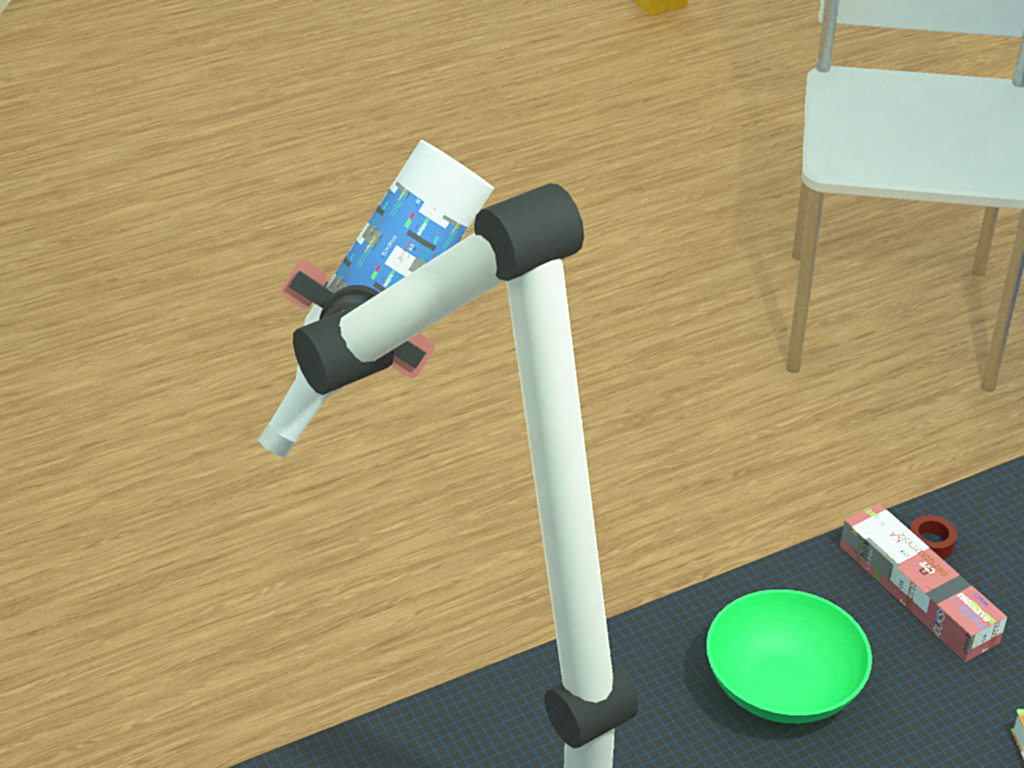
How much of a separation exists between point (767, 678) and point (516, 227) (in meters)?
0.677

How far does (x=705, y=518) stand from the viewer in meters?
3.106

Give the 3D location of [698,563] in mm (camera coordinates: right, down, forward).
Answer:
(327, 315, 3021)

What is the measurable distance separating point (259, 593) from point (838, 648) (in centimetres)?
150.6

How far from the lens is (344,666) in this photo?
2845 mm

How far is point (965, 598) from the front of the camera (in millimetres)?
1692

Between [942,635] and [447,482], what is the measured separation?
1.579 meters

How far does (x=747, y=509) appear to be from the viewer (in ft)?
10.246

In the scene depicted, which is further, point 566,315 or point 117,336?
point 117,336

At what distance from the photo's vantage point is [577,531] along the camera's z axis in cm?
130.0

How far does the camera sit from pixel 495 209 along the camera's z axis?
117.2 centimetres

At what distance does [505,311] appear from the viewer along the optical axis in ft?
11.704

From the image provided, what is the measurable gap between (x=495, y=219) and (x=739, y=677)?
671mm

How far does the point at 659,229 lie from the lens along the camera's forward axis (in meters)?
3.789

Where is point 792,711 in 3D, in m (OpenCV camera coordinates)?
(0.265, 0.310, 1.630)

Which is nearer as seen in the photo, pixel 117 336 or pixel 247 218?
pixel 117 336
